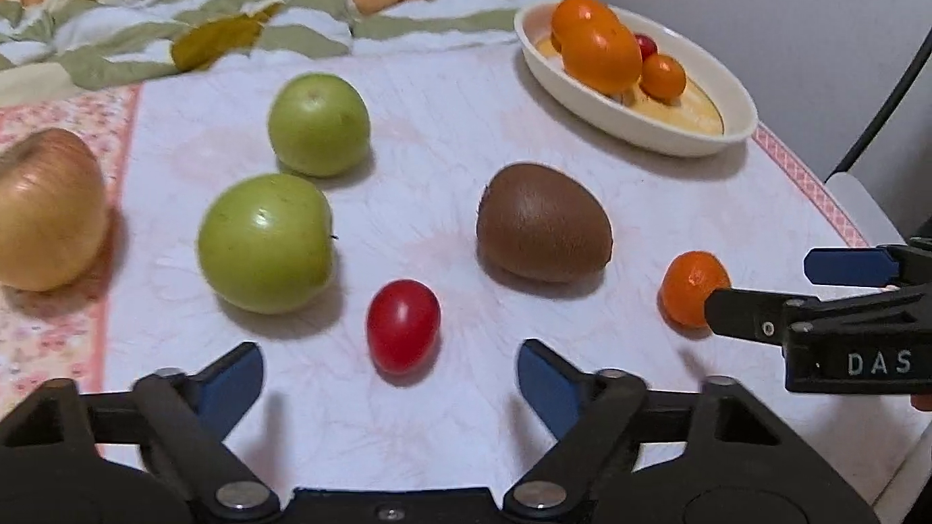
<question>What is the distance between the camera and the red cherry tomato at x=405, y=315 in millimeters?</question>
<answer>175 mm</answer>
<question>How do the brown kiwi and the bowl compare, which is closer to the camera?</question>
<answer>the brown kiwi</answer>
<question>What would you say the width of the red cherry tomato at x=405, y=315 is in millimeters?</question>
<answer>26 mm</answer>
